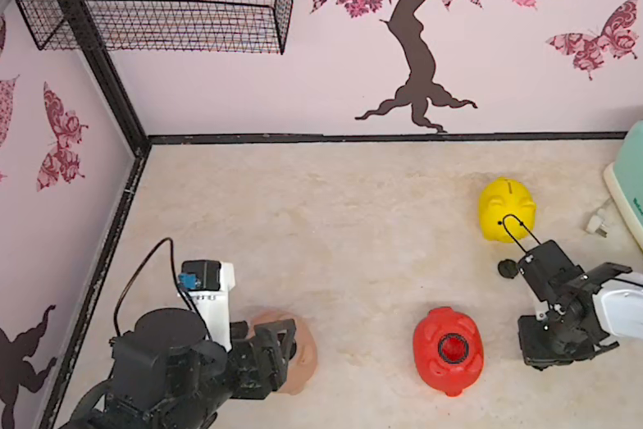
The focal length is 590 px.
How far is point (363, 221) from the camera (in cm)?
110.1
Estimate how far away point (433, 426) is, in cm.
86.7
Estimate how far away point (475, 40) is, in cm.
112.4
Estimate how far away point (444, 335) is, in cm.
85.1
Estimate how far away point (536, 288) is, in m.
0.784
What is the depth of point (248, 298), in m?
0.995
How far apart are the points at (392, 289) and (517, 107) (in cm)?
48.5
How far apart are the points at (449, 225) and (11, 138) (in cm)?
70.8
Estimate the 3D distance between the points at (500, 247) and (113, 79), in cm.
78.3
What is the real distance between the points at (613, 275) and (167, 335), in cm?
47.9
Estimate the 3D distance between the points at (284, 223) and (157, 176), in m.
0.288
